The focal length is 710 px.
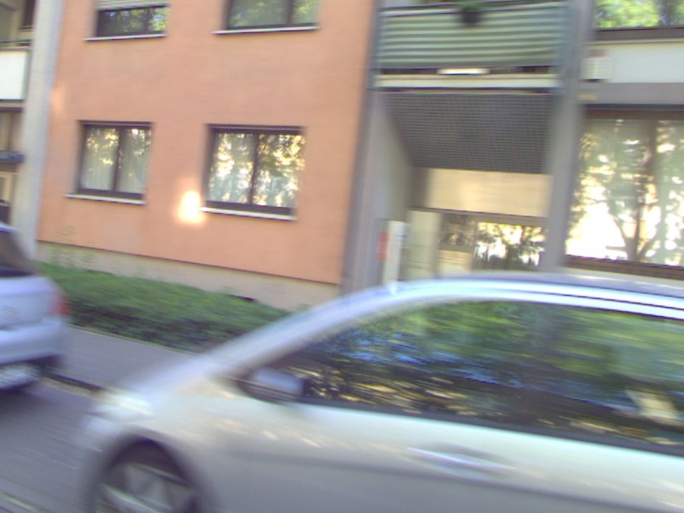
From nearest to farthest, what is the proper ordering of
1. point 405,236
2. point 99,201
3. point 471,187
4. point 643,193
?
1. point 643,193
2. point 405,236
3. point 471,187
4. point 99,201

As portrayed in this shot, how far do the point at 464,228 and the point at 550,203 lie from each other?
2011 millimetres

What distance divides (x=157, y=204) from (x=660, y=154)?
740 cm

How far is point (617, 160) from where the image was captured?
396 inches

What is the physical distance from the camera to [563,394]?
2.71 m

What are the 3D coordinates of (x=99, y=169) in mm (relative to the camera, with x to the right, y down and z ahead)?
(-4617, -1598, 13097)

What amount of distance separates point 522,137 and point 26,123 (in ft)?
28.9

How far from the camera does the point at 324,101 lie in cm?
1101

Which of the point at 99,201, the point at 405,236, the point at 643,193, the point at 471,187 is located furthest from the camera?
the point at 99,201

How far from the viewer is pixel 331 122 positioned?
1095 cm

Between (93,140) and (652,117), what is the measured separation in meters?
9.21

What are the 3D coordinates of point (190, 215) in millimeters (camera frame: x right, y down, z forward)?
(-2529, -657, 11772)

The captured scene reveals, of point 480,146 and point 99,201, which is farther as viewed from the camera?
point 99,201

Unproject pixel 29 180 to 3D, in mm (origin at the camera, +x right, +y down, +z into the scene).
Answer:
(-5924, -1390, 12793)

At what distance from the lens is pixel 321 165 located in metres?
11.0

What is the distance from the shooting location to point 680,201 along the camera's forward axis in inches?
385

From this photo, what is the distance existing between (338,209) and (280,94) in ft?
6.68

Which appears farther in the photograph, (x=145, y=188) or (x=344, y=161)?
(x=145, y=188)

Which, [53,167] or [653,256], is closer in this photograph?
[653,256]

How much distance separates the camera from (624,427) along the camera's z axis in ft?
13.1

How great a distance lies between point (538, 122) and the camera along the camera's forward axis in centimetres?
995

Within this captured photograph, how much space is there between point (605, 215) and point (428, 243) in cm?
269

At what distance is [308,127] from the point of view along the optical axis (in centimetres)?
1108
